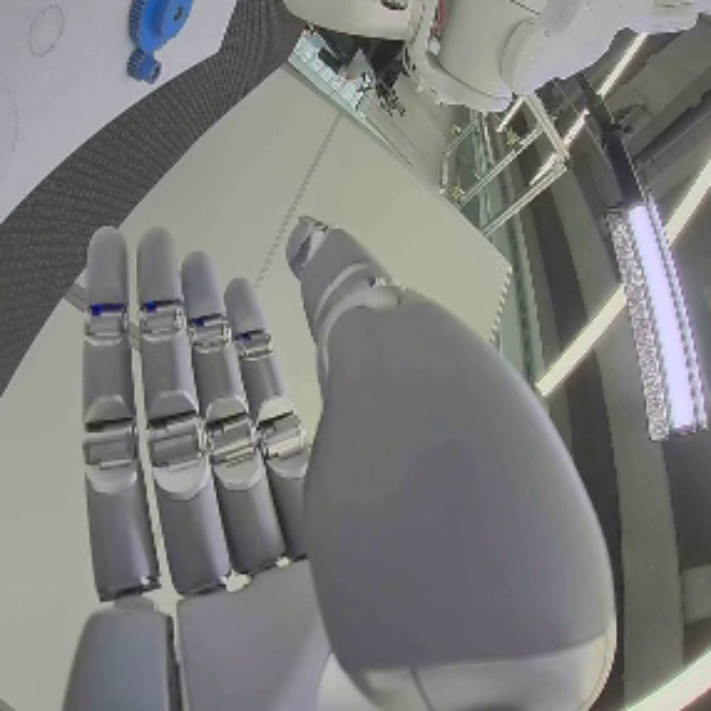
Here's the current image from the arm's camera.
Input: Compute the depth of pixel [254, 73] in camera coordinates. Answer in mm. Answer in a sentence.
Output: Seen from the camera, pixel [254, 73] lies at a depth of 533 mm.
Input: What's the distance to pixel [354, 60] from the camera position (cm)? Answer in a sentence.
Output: The camera is separated from pixel [354, 60] by 177.9 cm.
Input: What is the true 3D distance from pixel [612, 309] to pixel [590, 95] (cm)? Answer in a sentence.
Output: As the crow flies, pixel [612, 309] to pixel [590, 95] is 126.8 cm.
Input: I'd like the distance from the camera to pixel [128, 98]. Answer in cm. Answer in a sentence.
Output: Along the camera's viewing axis, pixel [128, 98] is 21.6 cm out.
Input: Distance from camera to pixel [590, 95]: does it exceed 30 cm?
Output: Yes.
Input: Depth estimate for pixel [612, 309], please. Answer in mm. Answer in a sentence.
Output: Seen from the camera, pixel [612, 309] lies at a depth of 1475 mm.
